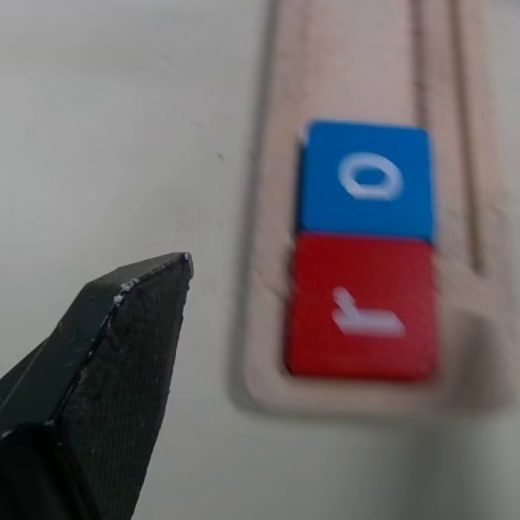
Does the left half of the photo contain more or less of the blue block at (367, 179) than the right half?
Answer:
Less.
Does dragging the long pale wooden tray at (379, 35) leftward take it away from the middle of the image?
Answer:
No.
Which side of the frame should the arm head for if it wants to avoid the blue block at (367, 179): left or right?
Answer:
Left.
